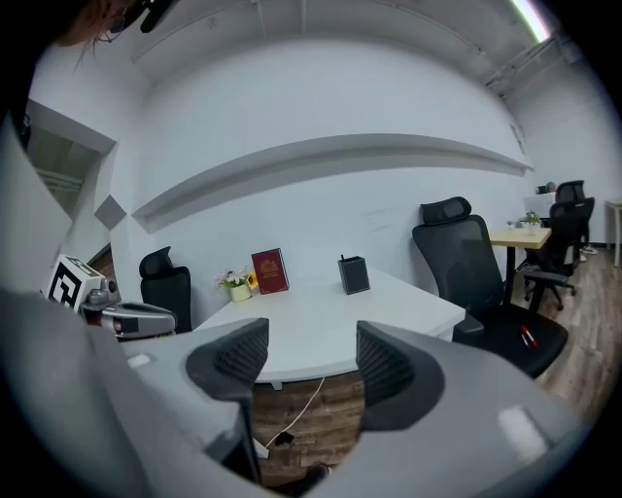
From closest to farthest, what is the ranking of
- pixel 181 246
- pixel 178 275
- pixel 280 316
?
1. pixel 280 316
2. pixel 178 275
3. pixel 181 246

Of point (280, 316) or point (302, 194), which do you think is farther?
point (302, 194)

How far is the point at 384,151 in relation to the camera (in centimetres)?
81.7

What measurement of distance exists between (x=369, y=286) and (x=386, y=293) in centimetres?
7.4

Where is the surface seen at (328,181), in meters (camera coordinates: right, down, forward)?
(0.087, -0.388, 0.812)

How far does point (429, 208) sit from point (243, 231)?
3.735ft

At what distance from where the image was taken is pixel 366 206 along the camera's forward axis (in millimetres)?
825

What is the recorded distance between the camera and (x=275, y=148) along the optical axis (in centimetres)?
64.8

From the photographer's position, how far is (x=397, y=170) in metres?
0.824

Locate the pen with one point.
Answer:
(529, 335)

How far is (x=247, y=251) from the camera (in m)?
0.809

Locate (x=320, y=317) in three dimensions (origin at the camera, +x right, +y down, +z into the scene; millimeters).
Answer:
(20, 199, 395)

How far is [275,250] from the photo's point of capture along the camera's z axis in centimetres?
72.4

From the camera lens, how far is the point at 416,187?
83.3 centimetres

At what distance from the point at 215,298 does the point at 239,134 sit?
97.2 cm

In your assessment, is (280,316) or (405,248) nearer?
(280,316)

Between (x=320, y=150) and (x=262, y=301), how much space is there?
861 mm

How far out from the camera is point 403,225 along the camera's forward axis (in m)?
0.837
